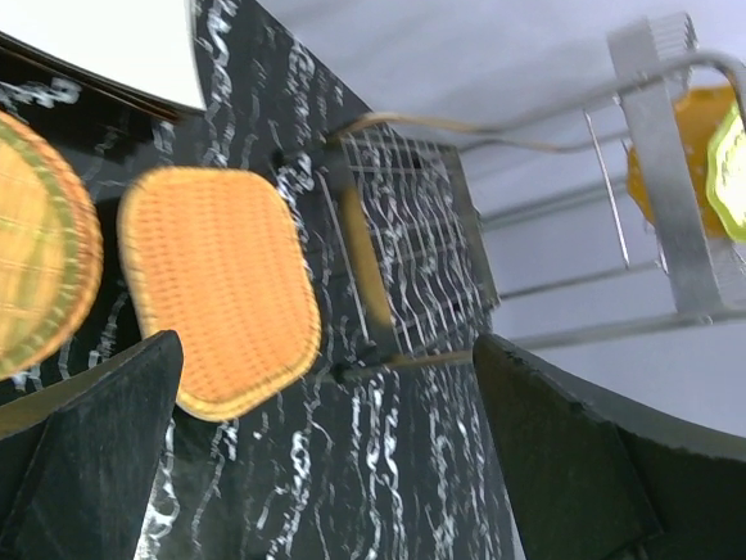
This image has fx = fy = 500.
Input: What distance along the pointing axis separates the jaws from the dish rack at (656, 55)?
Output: around 283 millimetres
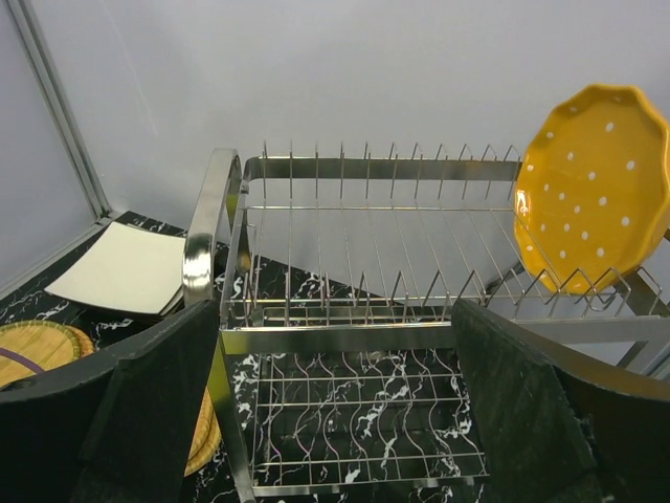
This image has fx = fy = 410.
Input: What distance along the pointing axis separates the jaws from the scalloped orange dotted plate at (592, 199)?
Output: around 202 millimetres
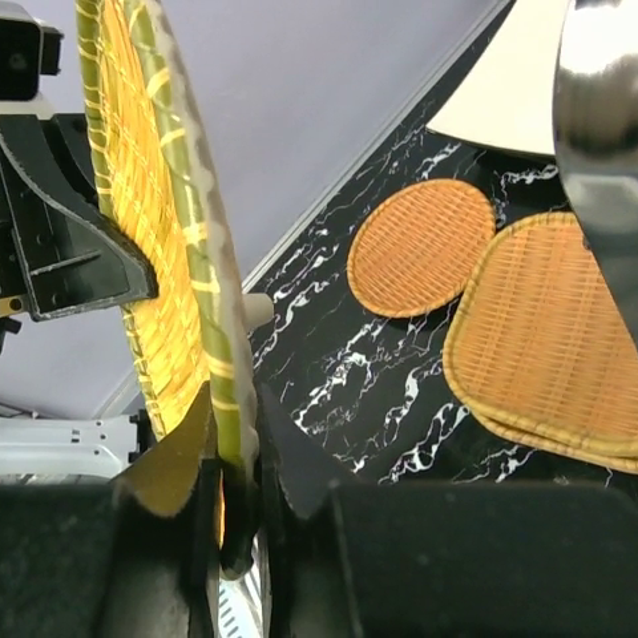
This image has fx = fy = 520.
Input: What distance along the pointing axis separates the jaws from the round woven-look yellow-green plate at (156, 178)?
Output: around 65 millimetres
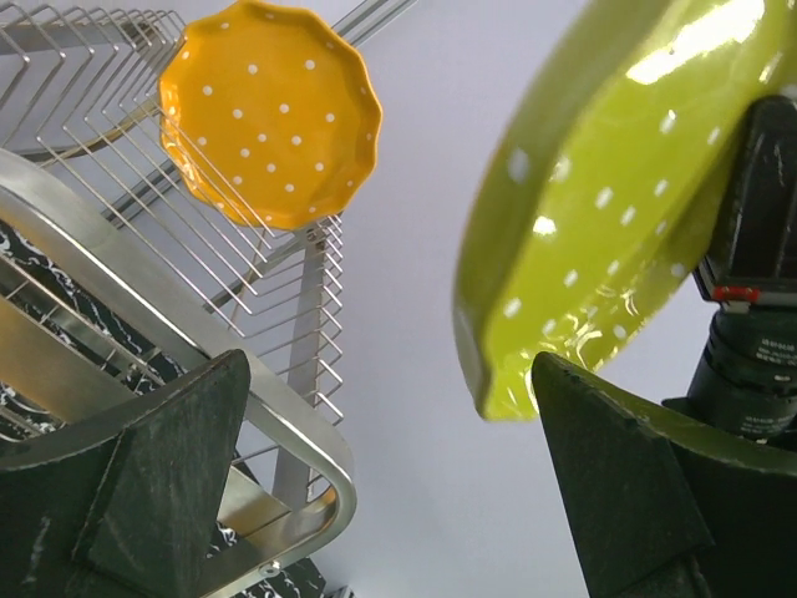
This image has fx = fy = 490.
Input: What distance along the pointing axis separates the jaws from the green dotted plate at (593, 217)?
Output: around 41 millimetres
